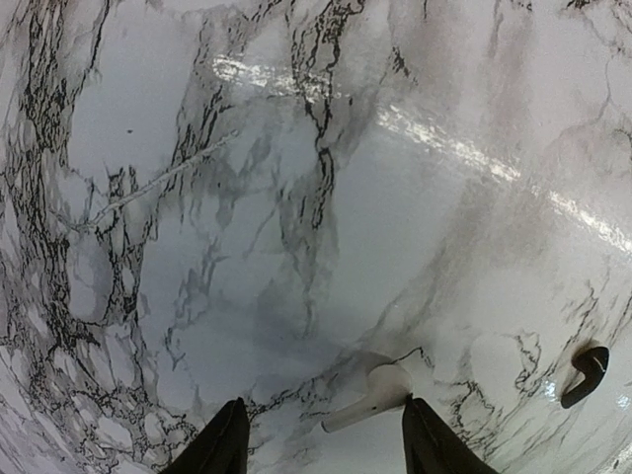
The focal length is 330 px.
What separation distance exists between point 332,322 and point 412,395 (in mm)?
42

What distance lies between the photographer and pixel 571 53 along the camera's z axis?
6.7 centimetres

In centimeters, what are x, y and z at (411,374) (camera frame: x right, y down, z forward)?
(3.0, 4.4, 10.3)

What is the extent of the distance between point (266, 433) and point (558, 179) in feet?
0.448

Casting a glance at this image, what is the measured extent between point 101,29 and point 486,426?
199 millimetres

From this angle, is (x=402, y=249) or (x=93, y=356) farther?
(x=93, y=356)

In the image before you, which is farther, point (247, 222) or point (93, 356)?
point (93, 356)

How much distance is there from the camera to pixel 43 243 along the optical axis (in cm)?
9.6

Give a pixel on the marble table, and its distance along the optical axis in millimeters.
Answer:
[444,143], 79 millimeters

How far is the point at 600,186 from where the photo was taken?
0.078 metres

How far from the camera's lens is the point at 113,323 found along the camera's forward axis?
105 mm

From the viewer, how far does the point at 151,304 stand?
0.100m

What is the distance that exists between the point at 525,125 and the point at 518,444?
137 millimetres

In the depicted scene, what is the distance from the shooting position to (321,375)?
0.105 meters

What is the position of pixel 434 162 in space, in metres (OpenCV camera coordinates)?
(0.029, -0.021, 0.081)

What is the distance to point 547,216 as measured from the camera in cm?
8.3

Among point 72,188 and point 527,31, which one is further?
point 72,188

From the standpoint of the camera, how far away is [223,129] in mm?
81
